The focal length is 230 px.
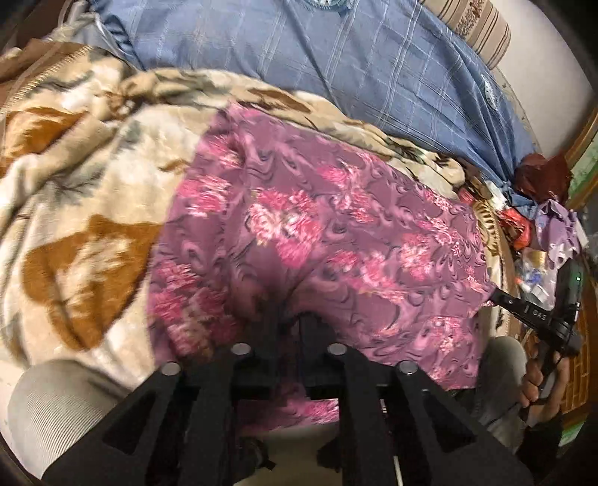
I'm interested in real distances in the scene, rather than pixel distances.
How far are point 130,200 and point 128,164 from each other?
4.6 cm

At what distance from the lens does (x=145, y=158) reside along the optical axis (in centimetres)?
18.3

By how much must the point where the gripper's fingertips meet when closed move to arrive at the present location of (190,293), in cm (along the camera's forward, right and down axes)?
(1.0, -6.7, -0.3)

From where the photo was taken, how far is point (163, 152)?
194mm

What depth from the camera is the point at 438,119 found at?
456mm

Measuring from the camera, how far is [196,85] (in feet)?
0.93

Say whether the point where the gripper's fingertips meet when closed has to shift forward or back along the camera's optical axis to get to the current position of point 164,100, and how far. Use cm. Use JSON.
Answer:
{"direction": "forward", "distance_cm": 12.1}

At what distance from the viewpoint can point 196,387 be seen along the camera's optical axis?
6.1cm

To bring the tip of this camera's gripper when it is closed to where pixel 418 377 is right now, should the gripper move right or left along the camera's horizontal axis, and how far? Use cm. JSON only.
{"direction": "right", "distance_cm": 4.4}

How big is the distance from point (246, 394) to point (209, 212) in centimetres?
13.8

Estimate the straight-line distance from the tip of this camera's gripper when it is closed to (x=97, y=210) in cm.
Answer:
17.9

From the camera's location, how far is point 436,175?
47.7 cm

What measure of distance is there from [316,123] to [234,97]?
0.488 feet

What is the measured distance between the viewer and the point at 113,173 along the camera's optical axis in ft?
0.54

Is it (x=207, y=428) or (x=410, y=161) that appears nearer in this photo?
(x=207, y=428)

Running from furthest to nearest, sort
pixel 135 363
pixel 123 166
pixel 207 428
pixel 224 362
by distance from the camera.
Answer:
pixel 123 166, pixel 135 363, pixel 224 362, pixel 207 428

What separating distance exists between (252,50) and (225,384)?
1.708 feet

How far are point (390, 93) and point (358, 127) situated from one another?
152mm

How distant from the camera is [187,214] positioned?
0.16m

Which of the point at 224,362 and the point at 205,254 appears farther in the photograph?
the point at 205,254

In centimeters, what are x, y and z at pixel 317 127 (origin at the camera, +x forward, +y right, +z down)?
(35.6, 4.4, -20.3)

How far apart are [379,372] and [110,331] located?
0.17 m

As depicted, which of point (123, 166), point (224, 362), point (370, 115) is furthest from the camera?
point (370, 115)

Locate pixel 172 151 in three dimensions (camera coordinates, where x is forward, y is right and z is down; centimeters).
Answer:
(19.9, -12.3, -9.7)

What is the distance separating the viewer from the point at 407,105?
1.425 feet

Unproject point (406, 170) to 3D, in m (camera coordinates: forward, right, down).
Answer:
(0.432, 0.246, -0.162)
